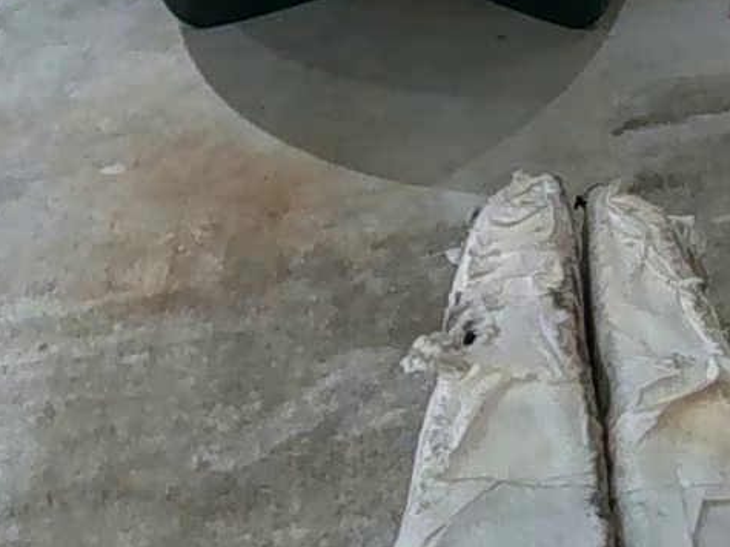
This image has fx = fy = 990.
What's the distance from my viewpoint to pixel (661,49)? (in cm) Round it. Pixel (661,49) lies at roughly 112 centimeters from the camera.
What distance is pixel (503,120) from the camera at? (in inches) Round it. From the lens, pixel (503,120) is about 43 inches away.
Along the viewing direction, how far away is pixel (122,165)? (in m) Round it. The distance from the camera to pixel (122,165) is 1.17 meters.
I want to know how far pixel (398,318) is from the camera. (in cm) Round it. Pixel (398,318) is at a depth of 94 centimeters.
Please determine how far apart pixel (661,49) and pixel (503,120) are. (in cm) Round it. The vector from pixel (661,49) to pixel (503,120) has a length of 21 centimeters.
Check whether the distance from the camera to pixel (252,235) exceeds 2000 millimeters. No
